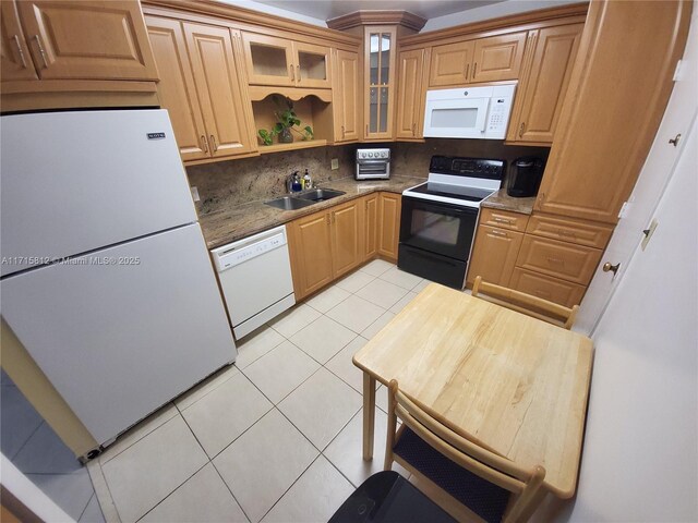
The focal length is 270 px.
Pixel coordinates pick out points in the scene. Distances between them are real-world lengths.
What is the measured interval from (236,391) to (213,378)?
0.22 meters

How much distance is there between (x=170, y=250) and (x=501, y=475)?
157 cm

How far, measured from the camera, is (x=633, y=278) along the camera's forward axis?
35.8 inches

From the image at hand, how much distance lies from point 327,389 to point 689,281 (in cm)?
164

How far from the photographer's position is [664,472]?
15.2 inches

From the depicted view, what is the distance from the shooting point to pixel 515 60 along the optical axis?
2045 mm

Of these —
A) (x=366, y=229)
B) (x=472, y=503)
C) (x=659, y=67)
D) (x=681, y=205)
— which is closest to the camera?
(x=681, y=205)

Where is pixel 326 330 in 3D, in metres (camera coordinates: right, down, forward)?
(-0.18, 0.56, 2.21)

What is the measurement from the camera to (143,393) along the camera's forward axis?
1477 mm

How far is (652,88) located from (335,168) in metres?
2.41

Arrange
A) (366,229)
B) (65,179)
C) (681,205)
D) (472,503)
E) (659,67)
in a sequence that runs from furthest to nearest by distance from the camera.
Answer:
(366,229)
(659,67)
(65,179)
(472,503)
(681,205)

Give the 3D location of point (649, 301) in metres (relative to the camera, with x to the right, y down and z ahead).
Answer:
(0.72, 0.10, 0.66)

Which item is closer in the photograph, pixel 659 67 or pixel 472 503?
pixel 472 503

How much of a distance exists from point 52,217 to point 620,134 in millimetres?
2779

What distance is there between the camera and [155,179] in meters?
1.26

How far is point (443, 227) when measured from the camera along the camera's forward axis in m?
2.48

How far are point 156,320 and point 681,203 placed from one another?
2.05 metres

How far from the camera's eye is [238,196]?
2.37 meters

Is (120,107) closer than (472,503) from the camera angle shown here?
No

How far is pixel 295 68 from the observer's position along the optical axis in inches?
82.9

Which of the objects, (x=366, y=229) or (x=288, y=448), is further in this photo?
(x=366, y=229)

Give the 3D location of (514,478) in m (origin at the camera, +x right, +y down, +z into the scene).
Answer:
(0.42, 0.55, 0.69)

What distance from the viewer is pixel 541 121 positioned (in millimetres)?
2078
